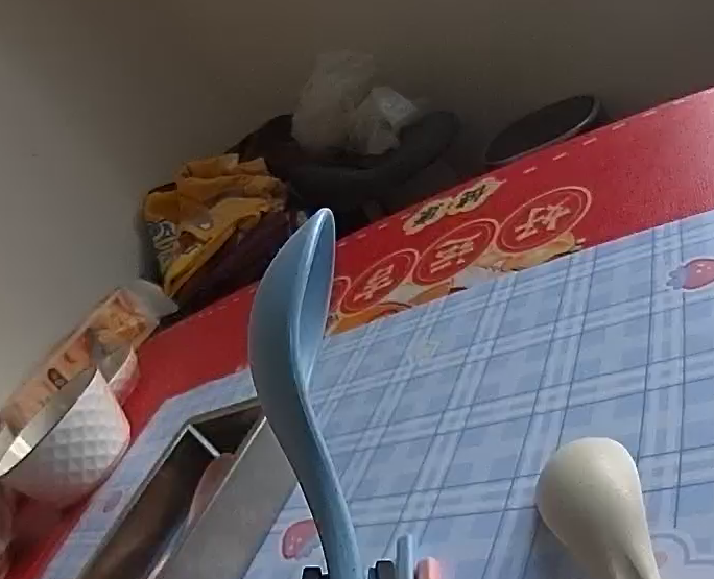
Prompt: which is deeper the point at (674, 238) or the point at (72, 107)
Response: the point at (72, 107)

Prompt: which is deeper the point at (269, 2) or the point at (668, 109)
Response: the point at (269, 2)

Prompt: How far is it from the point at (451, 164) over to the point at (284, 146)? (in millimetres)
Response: 327 millimeters

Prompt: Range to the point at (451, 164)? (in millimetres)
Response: 1261 millimeters

